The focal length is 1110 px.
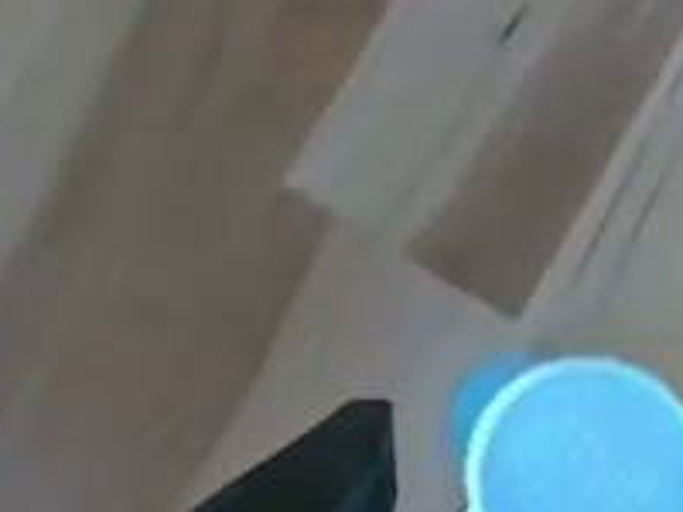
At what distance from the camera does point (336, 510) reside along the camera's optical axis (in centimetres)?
8.0

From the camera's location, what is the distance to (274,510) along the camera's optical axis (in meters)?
0.08

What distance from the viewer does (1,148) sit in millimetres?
184

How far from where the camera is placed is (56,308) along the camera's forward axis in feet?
0.60

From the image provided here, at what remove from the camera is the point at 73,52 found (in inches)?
7.24

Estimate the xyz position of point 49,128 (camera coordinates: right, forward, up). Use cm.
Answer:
(-4.5, 18.4, 2.0)

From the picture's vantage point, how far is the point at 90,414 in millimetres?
182

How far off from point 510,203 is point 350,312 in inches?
1.25

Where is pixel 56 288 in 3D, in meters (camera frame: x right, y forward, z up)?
(-0.044, 0.183, -0.005)

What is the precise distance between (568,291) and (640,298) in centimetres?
1.2

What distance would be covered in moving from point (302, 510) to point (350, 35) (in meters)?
0.12

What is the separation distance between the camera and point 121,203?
18.3 centimetres

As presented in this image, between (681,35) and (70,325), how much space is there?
0.362 feet

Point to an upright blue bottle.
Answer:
[585,479]

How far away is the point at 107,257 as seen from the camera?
0.18m
